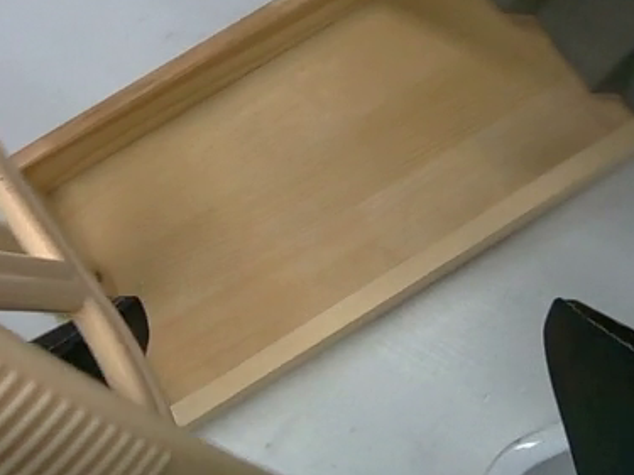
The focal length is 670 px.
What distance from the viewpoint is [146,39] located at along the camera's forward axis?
1.842 ft

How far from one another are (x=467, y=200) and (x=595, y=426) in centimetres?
37.6

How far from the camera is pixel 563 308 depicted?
0.134 meters

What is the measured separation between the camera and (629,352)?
102mm

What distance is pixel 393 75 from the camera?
51.4cm

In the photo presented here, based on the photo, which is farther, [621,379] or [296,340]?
[296,340]

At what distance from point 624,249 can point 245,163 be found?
285mm

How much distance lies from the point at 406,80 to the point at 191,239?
0.205m

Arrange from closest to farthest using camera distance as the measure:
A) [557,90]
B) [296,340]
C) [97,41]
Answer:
[296,340], [557,90], [97,41]

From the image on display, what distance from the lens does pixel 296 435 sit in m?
0.464

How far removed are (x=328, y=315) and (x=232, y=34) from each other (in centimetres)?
22.6

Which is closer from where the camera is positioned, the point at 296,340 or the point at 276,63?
the point at 296,340

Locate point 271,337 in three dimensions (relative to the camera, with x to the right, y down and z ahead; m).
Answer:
(-0.032, 0.071, 0.480)

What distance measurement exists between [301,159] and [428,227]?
11.0 cm

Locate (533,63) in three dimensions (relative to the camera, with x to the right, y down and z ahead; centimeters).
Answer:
(16.6, -13.3, 49.8)

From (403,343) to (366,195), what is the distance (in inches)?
4.41

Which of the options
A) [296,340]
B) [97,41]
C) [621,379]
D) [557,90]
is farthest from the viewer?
[97,41]

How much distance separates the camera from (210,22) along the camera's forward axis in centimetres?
55.6

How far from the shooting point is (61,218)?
52.5cm

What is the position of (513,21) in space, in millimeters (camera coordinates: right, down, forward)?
(153, -169, 509)

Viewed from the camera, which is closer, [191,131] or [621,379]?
[621,379]

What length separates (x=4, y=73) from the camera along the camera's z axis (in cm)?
57.5

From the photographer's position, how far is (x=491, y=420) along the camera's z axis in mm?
447
